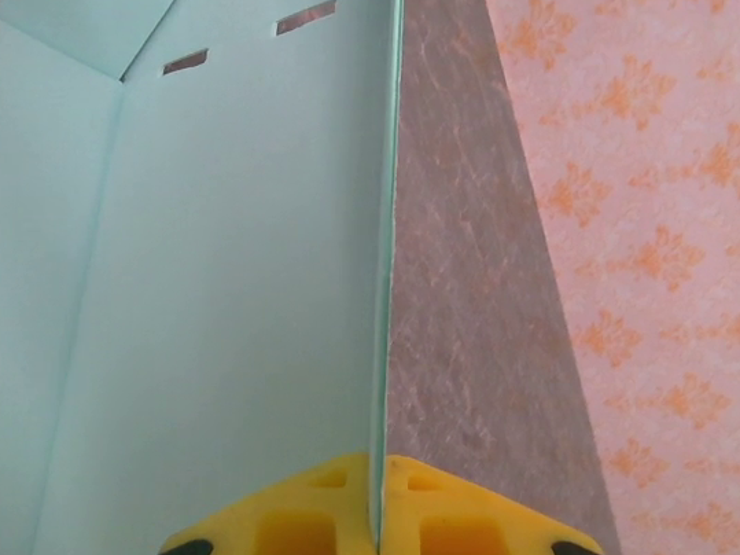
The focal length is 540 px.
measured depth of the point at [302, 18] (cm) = 13.9
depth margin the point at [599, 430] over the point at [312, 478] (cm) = 47.0
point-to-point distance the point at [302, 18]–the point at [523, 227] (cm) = 35.6
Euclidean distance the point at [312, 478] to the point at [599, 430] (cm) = 54.6
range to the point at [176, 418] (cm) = 12.8
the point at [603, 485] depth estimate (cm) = 56.0
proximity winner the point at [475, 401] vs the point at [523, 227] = point at [475, 401]
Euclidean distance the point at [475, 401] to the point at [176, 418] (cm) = 25.5
